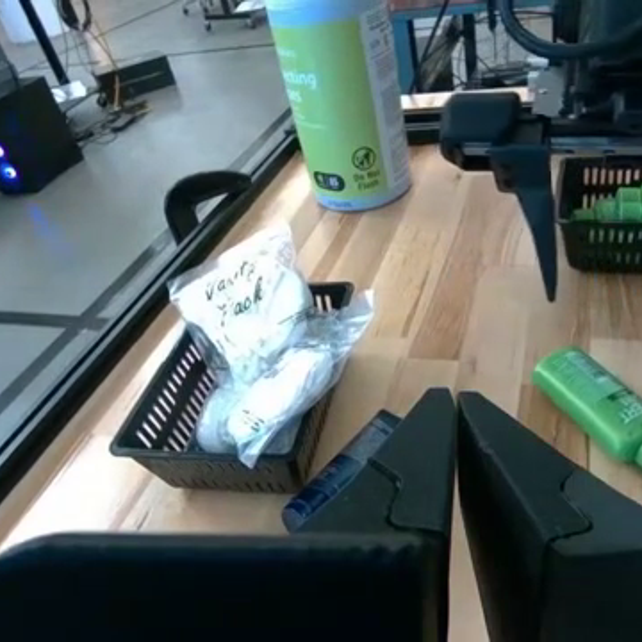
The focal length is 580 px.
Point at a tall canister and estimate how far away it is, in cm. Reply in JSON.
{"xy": [332, 34], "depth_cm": 50.2}
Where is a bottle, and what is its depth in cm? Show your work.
Position in the image: (614, 416)
Edges: (592, 438), (629, 390)
Apparent size = √((629 - 592)² + (438 - 390)²) = 61 px
Real size ≈ 3.6 cm
Distance from the camera = focal length × real size / apparent size = 580 × 3.6 / 61 = 34.2 cm
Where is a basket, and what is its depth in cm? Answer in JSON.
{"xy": [154, 437], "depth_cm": 35.6}
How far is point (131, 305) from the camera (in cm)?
51.1
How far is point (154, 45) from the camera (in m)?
5.049
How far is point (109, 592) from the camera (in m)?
0.034
